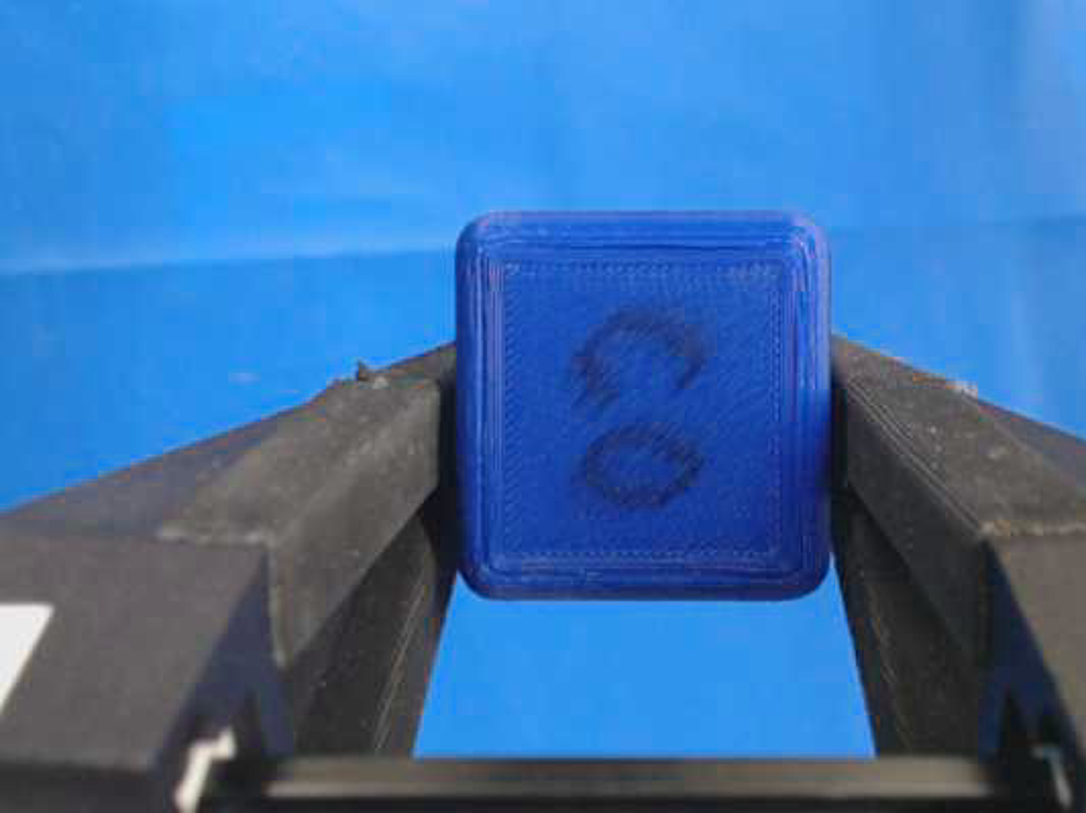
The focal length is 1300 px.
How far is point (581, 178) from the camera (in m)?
0.440
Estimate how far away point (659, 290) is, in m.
0.133
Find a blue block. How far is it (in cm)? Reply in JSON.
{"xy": [644, 353], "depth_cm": 13.4}
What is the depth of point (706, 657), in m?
0.421
